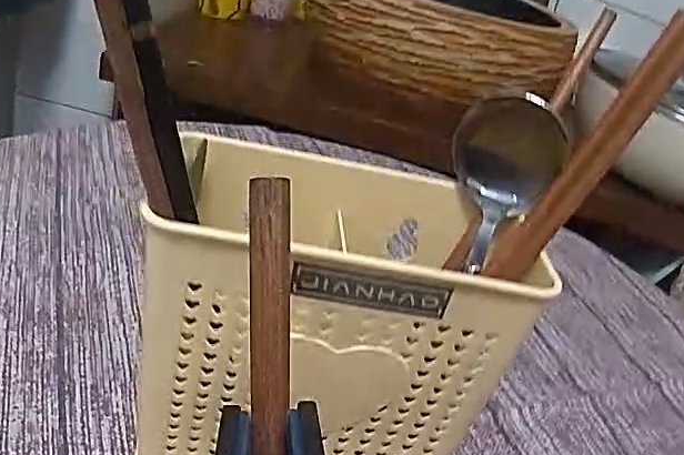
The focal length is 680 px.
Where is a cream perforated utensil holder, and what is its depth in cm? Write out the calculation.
Position in the image: (406, 345)
Endpoints: (143, 316), (525, 334)
Apparent span = sqrt((525 - 143)**2 + (334 - 316)**2) = 382 px
Real span ~ 13.1 cm
Distance from the camera = focal length * real span / apparent span = 680 * 13.1 / 382 = 23.3 cm
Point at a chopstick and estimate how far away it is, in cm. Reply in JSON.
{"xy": [517, 250], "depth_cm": 23.8}
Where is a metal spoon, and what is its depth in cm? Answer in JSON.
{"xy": [511, 144], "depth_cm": 24.1}
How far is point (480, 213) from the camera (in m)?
0.265
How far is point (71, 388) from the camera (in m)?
0.337
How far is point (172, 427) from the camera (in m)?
0.259
